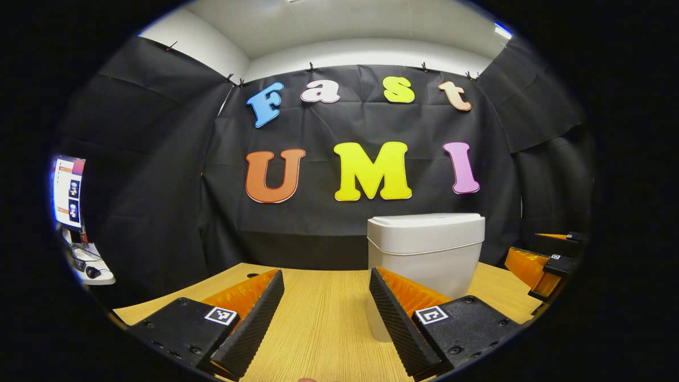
At what distance from the camera does the surface at (363, 210) appear?
=> I'd estimate 0.750 metres.
Tell me how far into the scene the surface at (451, 88) sits, measured from the camera.
=> Roughly 0.813 metres.
i need the depth for the surface at (286, 254)
=> Approximately 0.721 metres.
depth from camera for the surface at (391, 168)
=> The camera is 0.776 metres from the surface at (391, 168).
